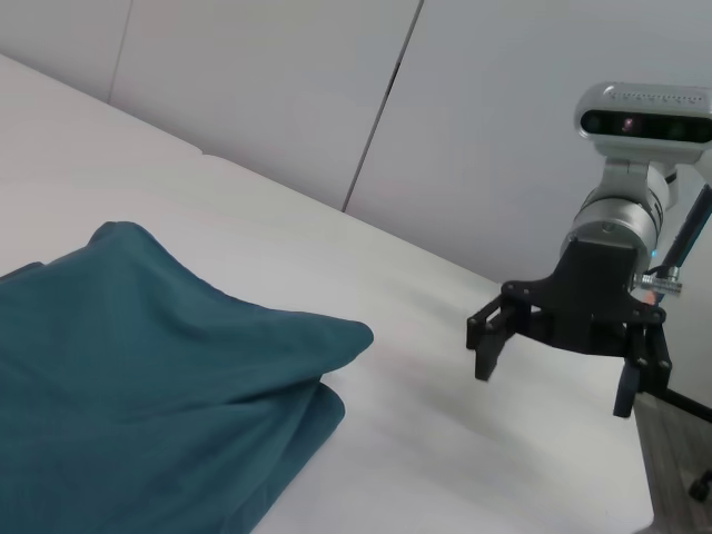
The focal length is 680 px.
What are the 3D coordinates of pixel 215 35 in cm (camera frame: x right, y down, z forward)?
(-18.1, -32.2, 92.5)

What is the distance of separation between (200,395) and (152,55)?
0.713m

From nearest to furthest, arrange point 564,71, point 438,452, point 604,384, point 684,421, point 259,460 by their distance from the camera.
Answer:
1. point 259,460
2. point 438,452
3. point 604,384
4. point 564,71
5. point 684,421

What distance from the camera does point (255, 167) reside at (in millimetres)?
955

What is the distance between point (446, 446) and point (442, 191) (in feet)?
1.599

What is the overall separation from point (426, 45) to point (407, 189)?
0.596 feet

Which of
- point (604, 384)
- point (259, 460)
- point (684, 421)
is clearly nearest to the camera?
point (259, 460)

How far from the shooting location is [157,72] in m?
0.966

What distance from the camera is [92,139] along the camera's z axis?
80.0 centimetres

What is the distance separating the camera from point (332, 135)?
914mm

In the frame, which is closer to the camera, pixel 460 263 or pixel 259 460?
pixel 259 460

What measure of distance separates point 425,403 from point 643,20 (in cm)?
53.9

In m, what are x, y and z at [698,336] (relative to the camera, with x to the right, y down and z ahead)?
(1.196, 0.222, 2.346)

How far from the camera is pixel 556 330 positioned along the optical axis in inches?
17.02

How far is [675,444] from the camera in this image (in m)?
2.223

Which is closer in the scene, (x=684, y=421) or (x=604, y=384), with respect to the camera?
(x=604, y=384)

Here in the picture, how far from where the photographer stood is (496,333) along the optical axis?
437 mm

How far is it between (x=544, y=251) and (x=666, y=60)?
0.847ft

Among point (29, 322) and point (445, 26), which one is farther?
point (445, 26)

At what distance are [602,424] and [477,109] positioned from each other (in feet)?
1.413

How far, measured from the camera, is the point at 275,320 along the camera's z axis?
0.506m

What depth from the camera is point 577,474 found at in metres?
0.488

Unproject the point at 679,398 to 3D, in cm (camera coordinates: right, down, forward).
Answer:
(116.7, 44.9, 242.0)
